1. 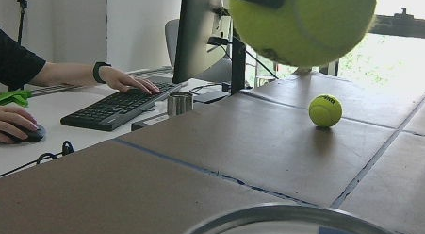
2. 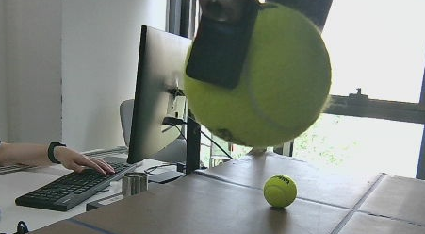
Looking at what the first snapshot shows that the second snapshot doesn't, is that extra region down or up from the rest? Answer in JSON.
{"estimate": "down"}
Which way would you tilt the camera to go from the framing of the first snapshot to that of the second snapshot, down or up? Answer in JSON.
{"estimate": "up"}
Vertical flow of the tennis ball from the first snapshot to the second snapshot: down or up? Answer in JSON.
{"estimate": "down"}
